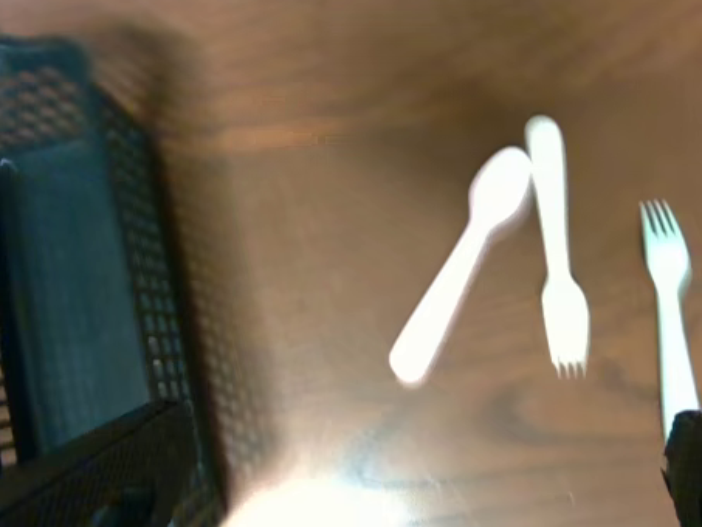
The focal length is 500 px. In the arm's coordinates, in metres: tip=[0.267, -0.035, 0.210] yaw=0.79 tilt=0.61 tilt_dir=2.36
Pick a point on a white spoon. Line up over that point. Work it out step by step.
White spoon: at (501, 183)
Spot straight below the gripper: (427, 380)
Offset right in the image ~ 0.047 m
Offset up in the image ~ 0.127 m
Image right, in the arm's axes = (cos(yaw), sin(yaw)) = (cos(0.79), sin(0.79)) = (0.704, 0.710)
Image up, in the arm's axes = (-sin(yaw), cos(yaw)) = (-0.710, 0.704)
Move = offset right * image right + offset up * image up = 0.047 * (0.704, 0.710) + 0.127 * (-0.710, 0.704) = (-0.057, 0.123) m
Target = tip + move = (0.267, -0.035) + (-0.057, 0.123) = (0.210, 0.088) m
Length of the move = sqrt((-0.057)**2 + 0.123**2) = 0.136 m
Lined up already (within 0.02 m)? 0.136 >= 0.02, so no
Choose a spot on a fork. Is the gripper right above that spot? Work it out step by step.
Fork: at (563, 298)
Spot straight below the gripper: (427, 380)
Offset right in the image ~ 0.086 m
Offset up in the image ~ 0.053 m
Image right, in the arm's axes = (cos(yaw), sin(yaw)) = (cos(0.79), sin(0.79)) = (0.704, 0.710)
Image up, in the arm's axes = (-sin(yaw), cos(yaw)) = (-0.710, 0.704)
Move = offset right * image right + offset up * image up = 0.086 * (0.704, 0.710) + 0.053 * (-0.710, 0.704) = (0.023, 0.098) m
Target = tip + move = (0.267, -0.035) + (0.023, 0.098) = (0.290, 0.063) m
Length of the move = sqrt(0.023**2 + 0.098**2) = 0.101 m
Lined up (within 0.02 m)? 0.101 >= 0.02, so no
